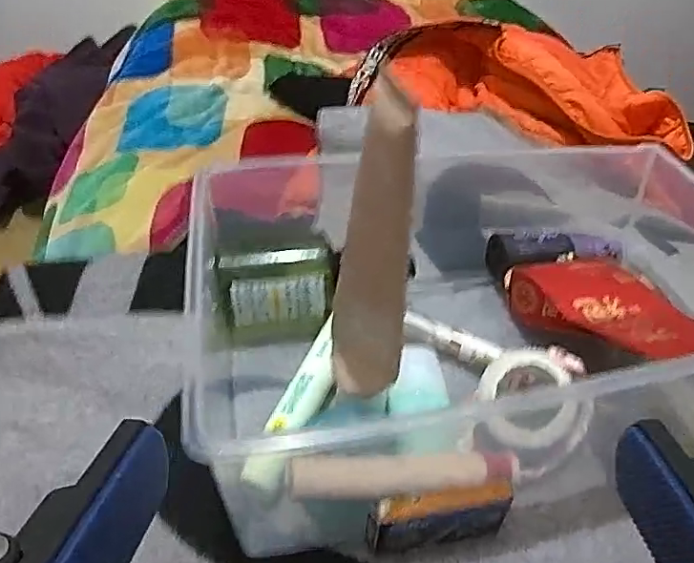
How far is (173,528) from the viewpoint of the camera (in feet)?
0.641

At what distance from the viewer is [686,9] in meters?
1.696

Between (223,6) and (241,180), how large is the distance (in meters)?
0.640

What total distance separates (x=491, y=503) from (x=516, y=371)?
5.7 centimetres

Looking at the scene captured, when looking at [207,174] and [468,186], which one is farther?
[468,186]

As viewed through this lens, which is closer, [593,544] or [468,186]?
[593,544]

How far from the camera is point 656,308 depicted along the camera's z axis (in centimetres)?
23.6

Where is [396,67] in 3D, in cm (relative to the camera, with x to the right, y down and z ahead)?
(5.0, -22.6, 59.0)

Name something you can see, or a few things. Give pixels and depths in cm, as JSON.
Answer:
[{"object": "tall tan squeeze tube", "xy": [379, 260], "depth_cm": 18.3}, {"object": "red cap", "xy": [499, 468], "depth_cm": 17.9}]

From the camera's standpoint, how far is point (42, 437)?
22.2 cm

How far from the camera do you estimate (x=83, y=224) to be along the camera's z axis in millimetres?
533

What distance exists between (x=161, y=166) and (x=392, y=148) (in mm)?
486

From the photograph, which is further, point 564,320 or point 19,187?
point 19,187

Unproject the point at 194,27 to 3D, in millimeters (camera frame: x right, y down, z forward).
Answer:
(-222, -357, 758)

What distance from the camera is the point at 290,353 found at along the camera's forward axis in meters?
0.271

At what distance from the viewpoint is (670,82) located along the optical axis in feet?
6.276

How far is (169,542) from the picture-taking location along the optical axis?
19.0 centimetres

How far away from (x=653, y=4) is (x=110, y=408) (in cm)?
212.4
